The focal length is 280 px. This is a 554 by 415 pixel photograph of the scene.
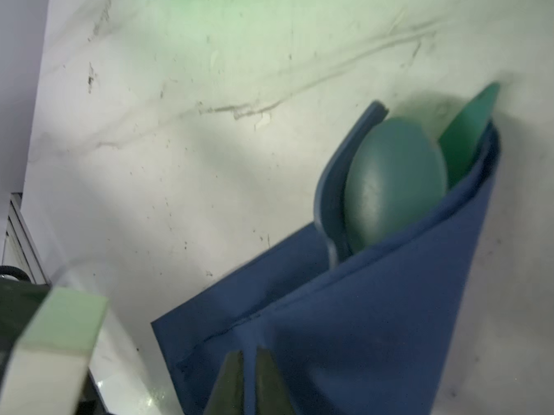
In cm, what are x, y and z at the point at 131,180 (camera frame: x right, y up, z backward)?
(-11.8, 2.1, -21.1)

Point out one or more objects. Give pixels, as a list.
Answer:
- napkin (368,331)
- teal spoon bowl (394,181)

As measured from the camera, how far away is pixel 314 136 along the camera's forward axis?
126 millimetres

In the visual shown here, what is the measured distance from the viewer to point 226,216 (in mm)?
155

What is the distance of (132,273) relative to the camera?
211 mm

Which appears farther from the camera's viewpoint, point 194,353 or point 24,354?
point 194,353

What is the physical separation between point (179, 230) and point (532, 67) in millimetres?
172

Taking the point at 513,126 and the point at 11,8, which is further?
the point at 11,8

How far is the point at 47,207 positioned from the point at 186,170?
11.19 inches

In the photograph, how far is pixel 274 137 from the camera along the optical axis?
0.452 ft

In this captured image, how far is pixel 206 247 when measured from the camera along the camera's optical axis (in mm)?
164

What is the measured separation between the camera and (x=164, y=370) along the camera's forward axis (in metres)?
0.187

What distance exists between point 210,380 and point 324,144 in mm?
139

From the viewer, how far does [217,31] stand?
0.523ft

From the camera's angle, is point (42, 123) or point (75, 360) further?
point (42, 123)

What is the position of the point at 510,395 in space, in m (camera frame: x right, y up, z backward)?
(0.070, -0.054, -0.094)

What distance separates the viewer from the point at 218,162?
0.158 m

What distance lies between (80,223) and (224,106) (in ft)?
0.714
